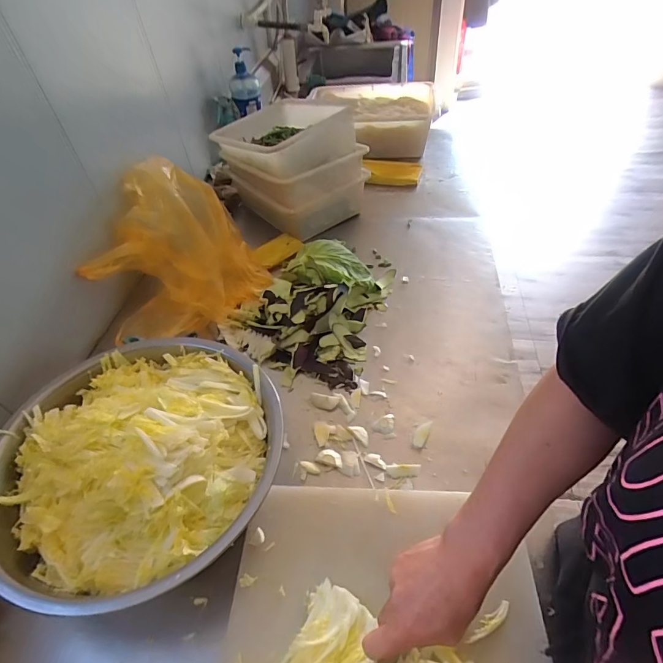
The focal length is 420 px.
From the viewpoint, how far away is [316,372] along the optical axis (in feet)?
2.395

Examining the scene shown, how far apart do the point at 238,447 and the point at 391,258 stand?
0.551m

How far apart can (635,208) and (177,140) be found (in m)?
2.272

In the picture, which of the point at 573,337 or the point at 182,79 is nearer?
the point at 573,337

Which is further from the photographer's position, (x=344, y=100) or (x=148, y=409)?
(x=344, y=100)

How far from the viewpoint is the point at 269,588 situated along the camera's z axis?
0.497 metres

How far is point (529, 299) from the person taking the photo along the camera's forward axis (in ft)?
6.186

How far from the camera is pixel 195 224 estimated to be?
2.711 ft

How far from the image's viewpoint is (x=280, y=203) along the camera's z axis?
0.910m

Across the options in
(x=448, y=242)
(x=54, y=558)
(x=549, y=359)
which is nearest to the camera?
(x=54, y=558)

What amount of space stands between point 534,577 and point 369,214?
810 millimetres

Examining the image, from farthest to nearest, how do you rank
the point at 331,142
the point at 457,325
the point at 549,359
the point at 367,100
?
the point at 549,359
the point at 367,100
the point at 331,142
the point at 457,325

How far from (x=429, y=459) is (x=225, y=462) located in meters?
0.287

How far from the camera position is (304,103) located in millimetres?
989

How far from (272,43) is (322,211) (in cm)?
85.3

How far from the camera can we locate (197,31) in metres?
1.064

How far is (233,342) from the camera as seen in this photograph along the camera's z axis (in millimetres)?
786

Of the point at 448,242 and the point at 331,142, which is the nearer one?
the point at 331,142

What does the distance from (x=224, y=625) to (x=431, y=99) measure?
137.0 cm

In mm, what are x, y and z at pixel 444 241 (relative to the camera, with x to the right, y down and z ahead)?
(260, -206, 968)

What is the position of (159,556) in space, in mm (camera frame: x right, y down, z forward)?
(-192, 251, 469)

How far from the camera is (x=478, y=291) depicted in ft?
2.804

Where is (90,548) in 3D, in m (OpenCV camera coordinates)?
(-0.271, 0.244, 0.474)
